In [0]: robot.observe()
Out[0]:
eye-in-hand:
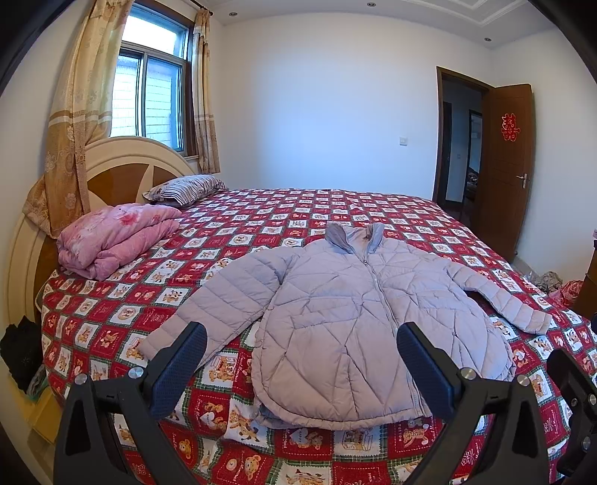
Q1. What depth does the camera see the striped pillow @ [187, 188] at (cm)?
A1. 129.6

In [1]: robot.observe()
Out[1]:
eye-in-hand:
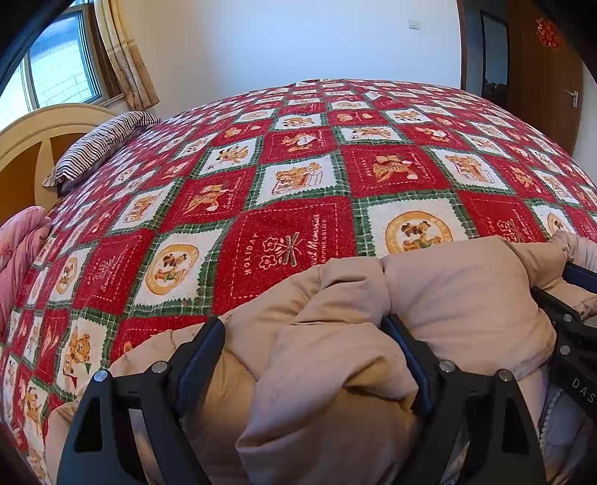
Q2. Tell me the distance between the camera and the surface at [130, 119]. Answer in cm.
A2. 70.5

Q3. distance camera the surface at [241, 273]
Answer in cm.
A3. 14.9

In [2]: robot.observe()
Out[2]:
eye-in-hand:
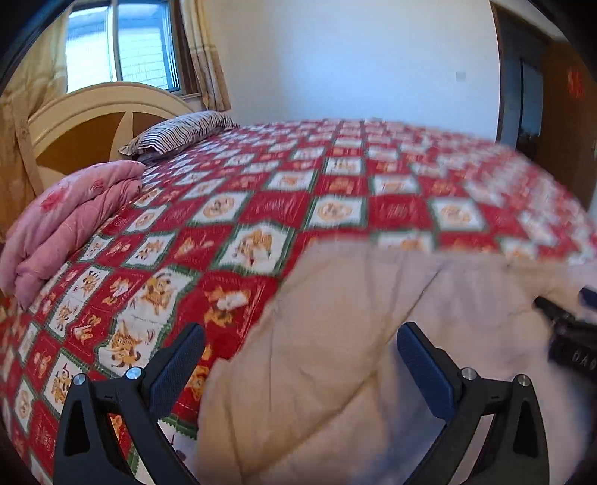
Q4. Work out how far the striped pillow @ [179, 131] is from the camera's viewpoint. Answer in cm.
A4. 82.7

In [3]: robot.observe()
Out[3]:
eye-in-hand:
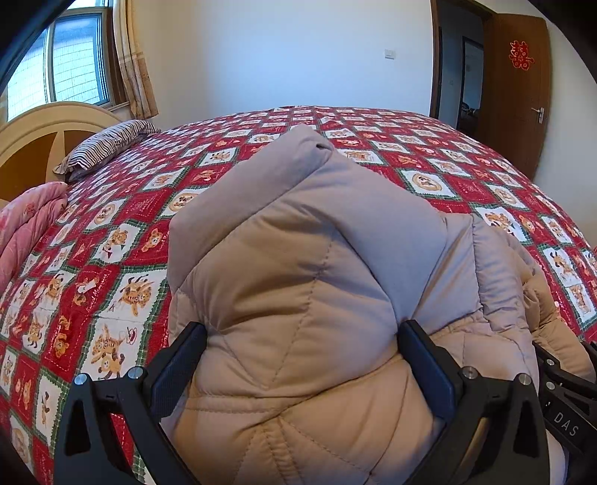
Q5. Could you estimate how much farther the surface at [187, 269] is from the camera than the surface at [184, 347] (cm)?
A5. 2.4

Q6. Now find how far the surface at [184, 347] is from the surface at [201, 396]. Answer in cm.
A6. 2.3

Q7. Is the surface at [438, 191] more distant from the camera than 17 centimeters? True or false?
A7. True.

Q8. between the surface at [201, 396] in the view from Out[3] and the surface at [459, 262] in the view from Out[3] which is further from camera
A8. surface at [459, 262] in the view from Out[3]

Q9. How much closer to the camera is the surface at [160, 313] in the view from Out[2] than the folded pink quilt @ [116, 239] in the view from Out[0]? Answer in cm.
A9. 42.7

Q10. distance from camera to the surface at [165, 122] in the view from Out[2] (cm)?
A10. 85.1

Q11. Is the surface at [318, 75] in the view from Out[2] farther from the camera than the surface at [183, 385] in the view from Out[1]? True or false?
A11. True.

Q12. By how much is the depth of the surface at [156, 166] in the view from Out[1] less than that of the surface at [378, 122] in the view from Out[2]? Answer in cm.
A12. 58.5

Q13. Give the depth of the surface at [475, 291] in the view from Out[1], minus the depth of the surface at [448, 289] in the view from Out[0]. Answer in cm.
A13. -36.5

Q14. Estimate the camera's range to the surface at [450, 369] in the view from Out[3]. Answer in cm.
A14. 6.0

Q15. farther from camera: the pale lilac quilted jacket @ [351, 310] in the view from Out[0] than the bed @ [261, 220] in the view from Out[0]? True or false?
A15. False.

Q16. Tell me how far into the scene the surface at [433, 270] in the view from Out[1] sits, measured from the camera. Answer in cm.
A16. 9.9

